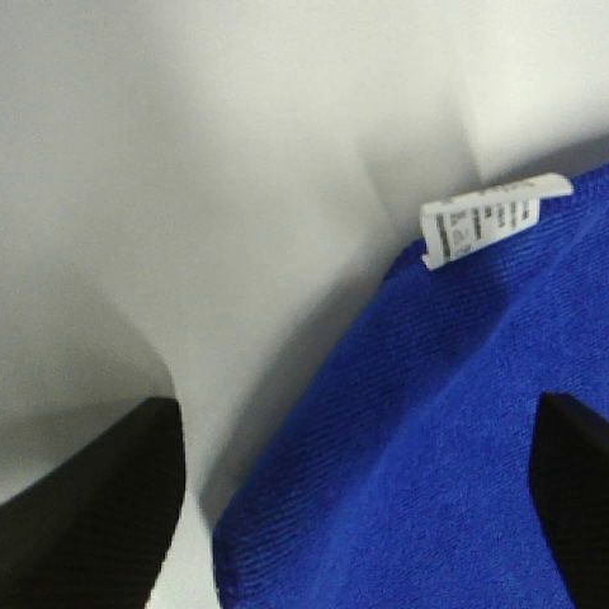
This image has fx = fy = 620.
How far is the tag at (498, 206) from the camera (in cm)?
12.4
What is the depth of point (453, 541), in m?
0.169
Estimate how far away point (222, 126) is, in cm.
11.8
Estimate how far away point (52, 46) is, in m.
0.102
